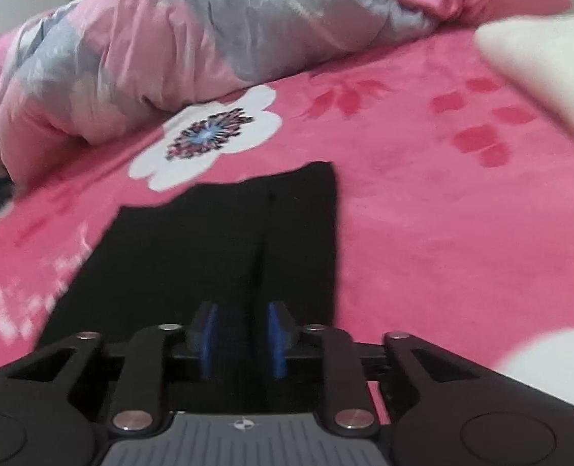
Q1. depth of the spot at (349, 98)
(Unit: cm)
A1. 45.7 cm

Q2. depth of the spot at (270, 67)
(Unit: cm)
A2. 56.5 cm

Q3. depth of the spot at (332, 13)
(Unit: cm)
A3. 49.0 cm

